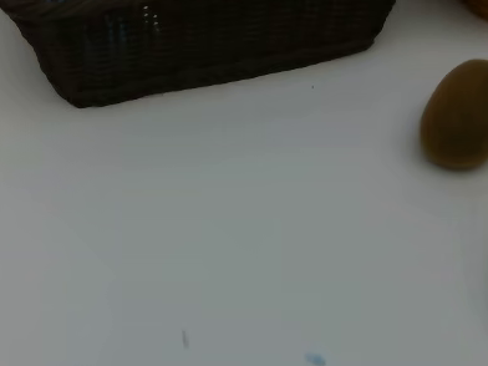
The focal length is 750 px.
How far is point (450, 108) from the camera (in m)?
0.471
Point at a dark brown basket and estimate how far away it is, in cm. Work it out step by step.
Pixel: (202, 37)
Edges: (23, 35), (376, 35)
Apparent size = 376 - 23 = 353 px
Real size: about 24.5 cm
Distance = focal length * real size / apparent size = 750 * 24.5 / 353 = 52.1 cm
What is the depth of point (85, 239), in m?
0.454
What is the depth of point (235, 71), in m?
0.528
